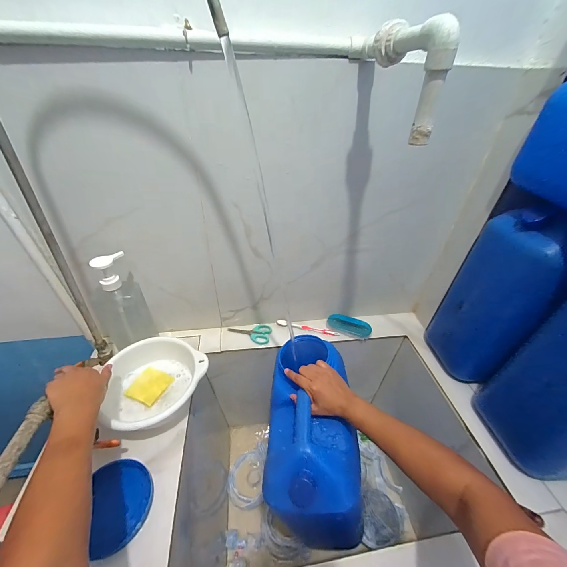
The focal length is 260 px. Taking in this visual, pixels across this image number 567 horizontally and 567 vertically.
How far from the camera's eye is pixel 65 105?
1.355 feet

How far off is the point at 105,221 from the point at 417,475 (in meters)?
0.70

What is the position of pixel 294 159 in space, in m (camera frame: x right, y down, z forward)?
(0.021, -0.240, 0.505)

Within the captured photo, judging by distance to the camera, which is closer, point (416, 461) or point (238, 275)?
point (416, 461)

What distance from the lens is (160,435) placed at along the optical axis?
1.768 ft

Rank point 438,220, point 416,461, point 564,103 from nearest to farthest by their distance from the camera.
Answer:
point 416,461
point 564,103
point 438,220

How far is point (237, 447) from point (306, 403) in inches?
22.75

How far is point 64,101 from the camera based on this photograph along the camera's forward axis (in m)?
0.41

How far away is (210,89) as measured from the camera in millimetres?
425

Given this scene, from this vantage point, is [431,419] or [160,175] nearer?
[160,175]

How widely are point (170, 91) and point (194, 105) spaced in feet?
0.12

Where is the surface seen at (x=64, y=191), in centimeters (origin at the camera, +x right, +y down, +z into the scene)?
(-40.9, -17.2, 48.7)

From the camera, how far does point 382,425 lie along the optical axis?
421 mm

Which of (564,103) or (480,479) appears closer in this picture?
(480,479)

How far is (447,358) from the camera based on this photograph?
26.09 inches

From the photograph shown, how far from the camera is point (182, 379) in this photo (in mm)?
612

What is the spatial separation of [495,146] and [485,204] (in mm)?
110

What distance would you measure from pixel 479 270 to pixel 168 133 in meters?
0.67

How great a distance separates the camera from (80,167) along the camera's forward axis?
0.47 metres

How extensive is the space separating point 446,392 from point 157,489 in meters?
0.66

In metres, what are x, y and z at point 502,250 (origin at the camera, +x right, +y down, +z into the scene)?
(0.425, -0.065, 0.505)

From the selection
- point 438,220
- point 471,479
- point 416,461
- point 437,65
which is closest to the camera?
point 437,65

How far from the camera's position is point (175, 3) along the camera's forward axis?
39.0 cm
